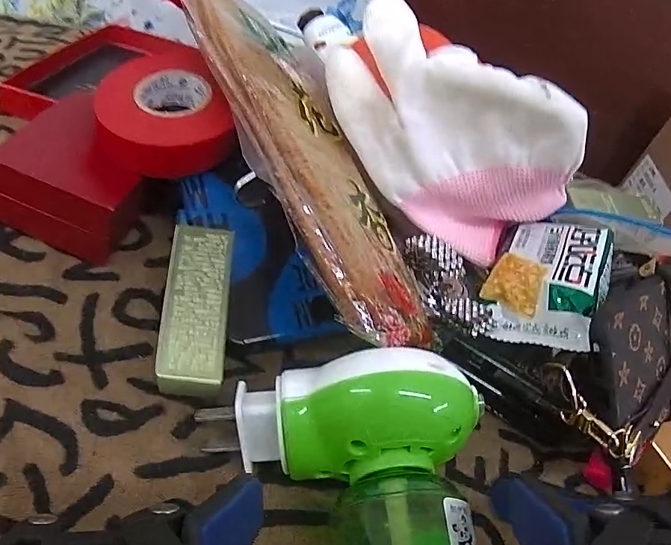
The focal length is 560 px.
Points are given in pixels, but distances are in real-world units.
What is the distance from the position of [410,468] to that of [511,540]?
75 mm

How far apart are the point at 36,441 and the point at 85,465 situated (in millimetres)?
19

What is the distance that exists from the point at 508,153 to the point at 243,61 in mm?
124

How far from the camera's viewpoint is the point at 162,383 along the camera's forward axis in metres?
0.18

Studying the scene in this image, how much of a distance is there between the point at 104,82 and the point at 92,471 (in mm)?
177

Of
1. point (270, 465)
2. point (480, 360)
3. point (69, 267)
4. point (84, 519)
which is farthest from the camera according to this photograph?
point (480, 360)

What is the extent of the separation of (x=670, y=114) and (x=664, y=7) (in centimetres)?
11.0

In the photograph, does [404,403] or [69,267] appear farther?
[69,267]

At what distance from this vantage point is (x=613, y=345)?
7.84 inches

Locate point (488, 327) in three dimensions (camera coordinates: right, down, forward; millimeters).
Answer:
(68, 24, 238)

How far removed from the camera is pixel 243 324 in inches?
8.70

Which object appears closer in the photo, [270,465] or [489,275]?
[270,465]

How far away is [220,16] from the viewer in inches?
9.68

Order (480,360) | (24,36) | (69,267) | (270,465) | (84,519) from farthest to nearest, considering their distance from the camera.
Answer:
1. (24,36)
2. (480,360)
3. (69,267)
4. (270,465)
5. (84,519)

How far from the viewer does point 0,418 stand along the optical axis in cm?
16.0

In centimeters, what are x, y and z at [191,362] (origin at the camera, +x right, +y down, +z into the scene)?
(-5.0, 3.0, 18.4)

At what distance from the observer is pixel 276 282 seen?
234 millimetres

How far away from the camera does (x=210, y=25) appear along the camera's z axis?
0.777ft

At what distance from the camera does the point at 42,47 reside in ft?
1.20

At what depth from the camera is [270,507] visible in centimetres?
17.4

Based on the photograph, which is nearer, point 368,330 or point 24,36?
point 368,330

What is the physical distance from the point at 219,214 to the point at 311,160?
0.05 metres

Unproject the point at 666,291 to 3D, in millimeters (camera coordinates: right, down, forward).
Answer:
(160, 5, 235)
